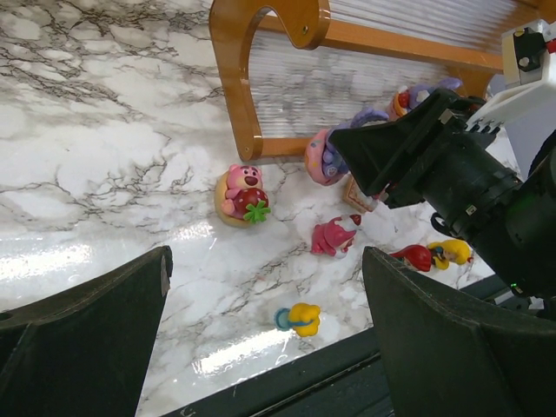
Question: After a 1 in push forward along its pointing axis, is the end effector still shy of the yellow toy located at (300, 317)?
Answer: Yes

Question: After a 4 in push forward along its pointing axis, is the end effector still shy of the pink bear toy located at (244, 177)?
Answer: Yes

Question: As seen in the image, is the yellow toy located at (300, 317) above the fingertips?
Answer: No

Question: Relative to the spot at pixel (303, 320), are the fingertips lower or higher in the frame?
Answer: Higher

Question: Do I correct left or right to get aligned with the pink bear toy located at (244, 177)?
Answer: left

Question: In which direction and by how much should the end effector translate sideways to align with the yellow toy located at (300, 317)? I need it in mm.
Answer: right 25

